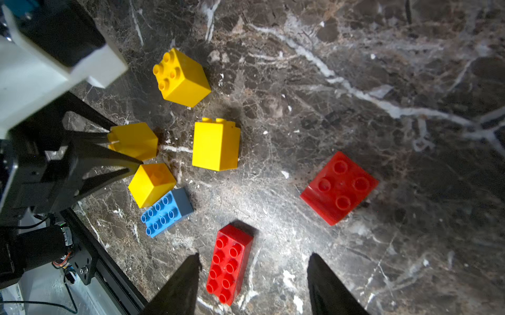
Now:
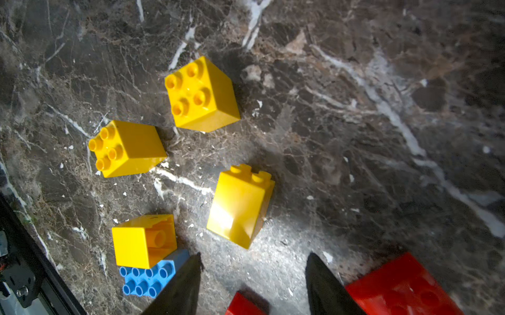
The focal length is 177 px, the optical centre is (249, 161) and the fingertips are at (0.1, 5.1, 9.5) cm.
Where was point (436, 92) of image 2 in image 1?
[331, 27]
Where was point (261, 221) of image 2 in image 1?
[236, 161]
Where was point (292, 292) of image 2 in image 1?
[266, 211]
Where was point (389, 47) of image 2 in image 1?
[295, 8]
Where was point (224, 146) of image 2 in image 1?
[204, 114]
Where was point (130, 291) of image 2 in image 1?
[151, 232]
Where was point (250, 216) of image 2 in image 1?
[217, 146]
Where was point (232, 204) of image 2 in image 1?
[205, 141]
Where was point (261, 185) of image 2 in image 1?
[221, 122]
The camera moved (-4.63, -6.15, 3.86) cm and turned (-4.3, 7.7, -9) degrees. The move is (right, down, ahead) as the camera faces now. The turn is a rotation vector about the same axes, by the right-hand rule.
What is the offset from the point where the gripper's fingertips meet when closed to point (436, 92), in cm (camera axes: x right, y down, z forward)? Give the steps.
Same point in image 1: (331, 27)
Lens distortion: small
Without the rotation = (331, 27) rotated by (4.3, -7.7, 9) degrees = (328, 27)
Shift in x = 328 - 436 = -108 px
Pixels from centre = 328 - 249 = 79 px
Depth = (focal length * move right - pixels from centre * move ahead) / shift = (177 * (-4.63) - 79 * 3.86) / (-108) = (-819.51 - 304.94) / (-108) = -1124.45 / (-108) = 10.4 cm
Right of the camera ~ 11.0 cm
Down from the camera ~ -3.8 cm
From the fingertips = (right, down, depth) - fingertips = (11.0, -3.8, 10.4) - (0.1, 5.1, 9.5) = (10.9, -8.9, 0.9) cm
Would closing now pinch that exact spot? no
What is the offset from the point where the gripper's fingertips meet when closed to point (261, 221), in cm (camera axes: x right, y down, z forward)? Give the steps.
Same point in image 1: (236, 161)
Lens distortion: small
Without the rotation = (236, 161) rotated by (4.3, -7.7, 9) degrees = (213, 144)
Shift in y = 144 - 221 = -77 px
Pixels from centre = 144 - 161 = -17 px
Depth = (focal length * move down - pixels from centre * move ahead) / shift = (177 * (-6.15) - (-17) * 3.86) / (-77) = (-1088.55 - (-65.62)) / (-77) = -1022.93 / (-77) = 13.3 cm
Right of the camera ~ 0.9 cm
Down from the camera ~ 4.1 cm
From the fingertips = (right, down, depth) - fingertips = (0.9, 4.1, 13.3) - (0.1, 5.1, 9.5) = (0.8, -1.0, 3.8) cm
Would closing now pinch that exact spot? no
